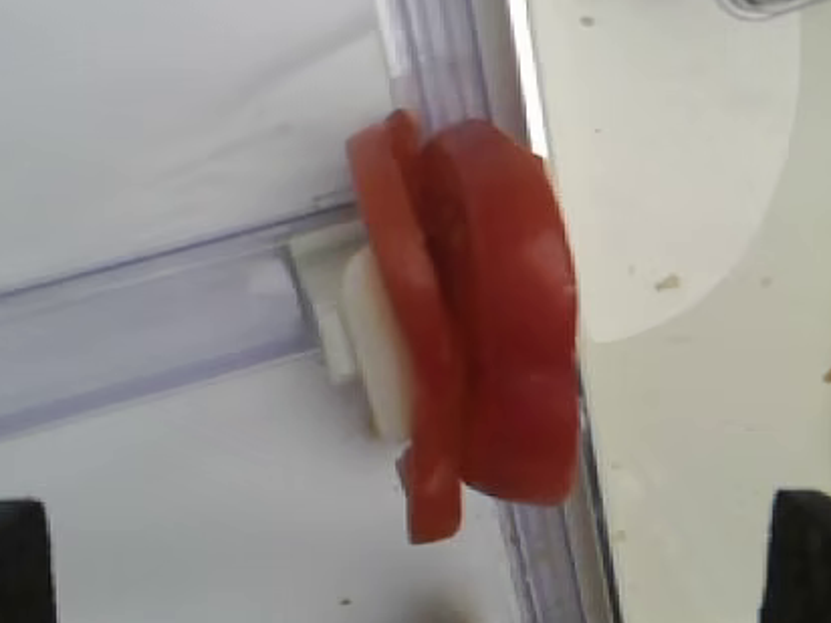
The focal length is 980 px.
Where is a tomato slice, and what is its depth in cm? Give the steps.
Position in the image: (386, 148)
Edges: (382, 124), (449, 535)
Apparent span = √((449 - 382)² + (535 - 124)²) = 416 px
Actual span ≈ 8.5 cm
Distance = focal length × actual span / apparent span = 980 × 8.5 / 416 = 20.0 cm
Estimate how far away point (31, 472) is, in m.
0.24
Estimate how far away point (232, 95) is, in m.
0.22
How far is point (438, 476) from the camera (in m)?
0.19
